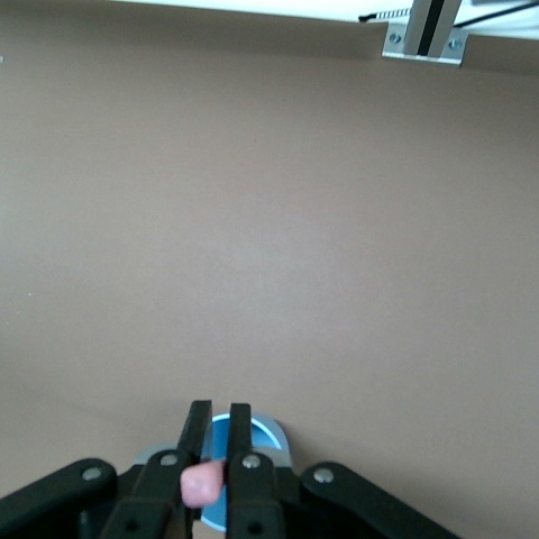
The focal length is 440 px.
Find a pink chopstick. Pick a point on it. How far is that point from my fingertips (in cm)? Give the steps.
Where the fingertips would meet: at (223, 429), depth ≈ 16.4 cm
Pink chopstick: at (202, 484), depth ≈ 10.9 cm
Forward = object depth - fingertip depth = 10.9 - 16.4 = -5.5 cm
Right of the fingertips ≈ -0.2 cm
Down from the fingertips ≈ -0.6 cm
Total distance = sqrt(forward^2 + right^2 + down^2) = sqrt((-5.5)^2 + (-0.2)^2 + (-0.6)^2) = 5.5 cm
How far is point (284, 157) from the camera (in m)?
0.46
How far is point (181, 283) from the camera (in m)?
0.45
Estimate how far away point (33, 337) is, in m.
0.47
